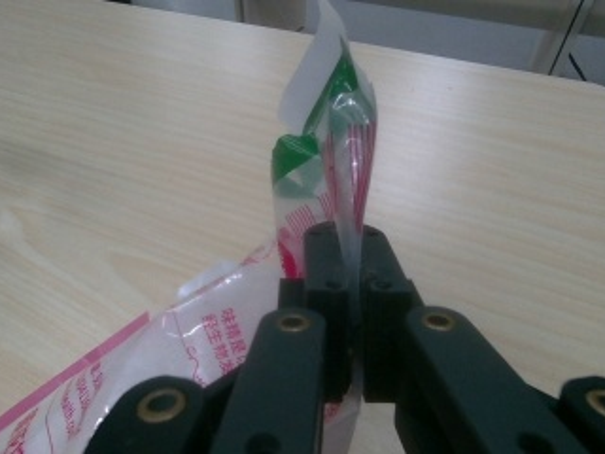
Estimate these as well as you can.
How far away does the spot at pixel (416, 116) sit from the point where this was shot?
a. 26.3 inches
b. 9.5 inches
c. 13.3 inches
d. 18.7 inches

c

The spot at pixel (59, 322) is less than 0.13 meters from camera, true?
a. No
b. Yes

a

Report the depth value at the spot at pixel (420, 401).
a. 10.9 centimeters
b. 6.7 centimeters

b

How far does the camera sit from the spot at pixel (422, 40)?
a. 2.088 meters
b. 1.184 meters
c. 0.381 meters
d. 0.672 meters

a

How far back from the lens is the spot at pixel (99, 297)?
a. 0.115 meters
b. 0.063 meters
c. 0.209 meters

c

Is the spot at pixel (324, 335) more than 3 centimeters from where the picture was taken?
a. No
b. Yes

b

